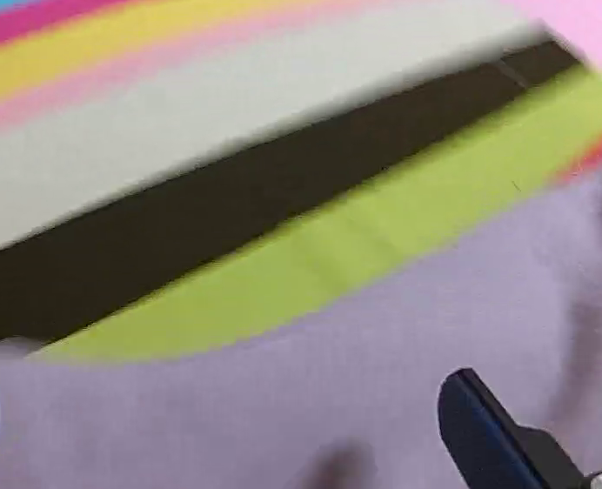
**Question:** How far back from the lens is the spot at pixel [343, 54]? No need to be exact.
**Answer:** 26 centimetres.

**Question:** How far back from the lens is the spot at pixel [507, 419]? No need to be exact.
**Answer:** 9 centimetres.

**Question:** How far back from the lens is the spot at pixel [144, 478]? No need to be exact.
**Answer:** 12 centimetres.

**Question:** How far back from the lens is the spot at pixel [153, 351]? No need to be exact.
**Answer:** 15 centimetres.

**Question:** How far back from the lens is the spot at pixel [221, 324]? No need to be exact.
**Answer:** 16 centimetres.

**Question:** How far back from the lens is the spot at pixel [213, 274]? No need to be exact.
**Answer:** 17 centimetres.

